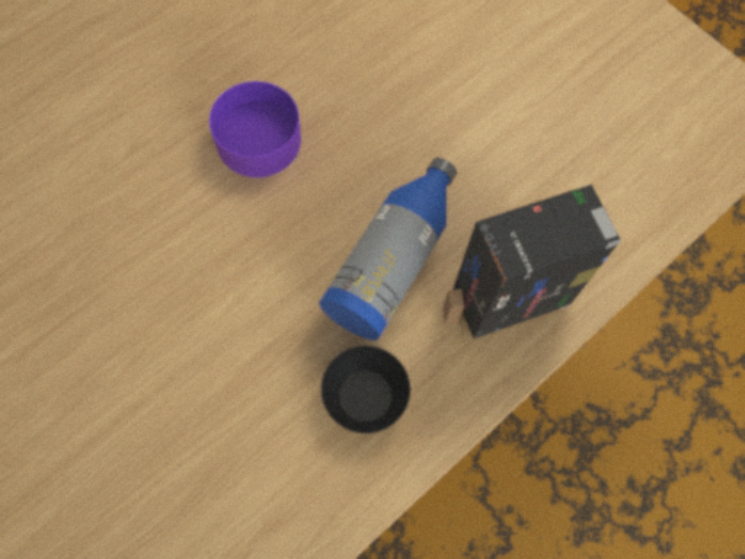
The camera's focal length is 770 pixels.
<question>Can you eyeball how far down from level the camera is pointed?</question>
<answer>Around 68°.</answer>
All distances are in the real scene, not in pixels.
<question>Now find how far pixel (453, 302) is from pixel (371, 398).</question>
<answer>Around 4.9 inches.</answer>
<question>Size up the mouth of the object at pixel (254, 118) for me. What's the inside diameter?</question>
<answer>Around 3.7 inches.</answer>
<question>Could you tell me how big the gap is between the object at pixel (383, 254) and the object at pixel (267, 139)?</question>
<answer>Around 4.7 inches.</answer>
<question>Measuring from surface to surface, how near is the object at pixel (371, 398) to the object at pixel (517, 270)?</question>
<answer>Around 3.2 inches.</answer>
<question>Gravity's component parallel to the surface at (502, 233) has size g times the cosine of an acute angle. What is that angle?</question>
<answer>Around 90°.</answer>
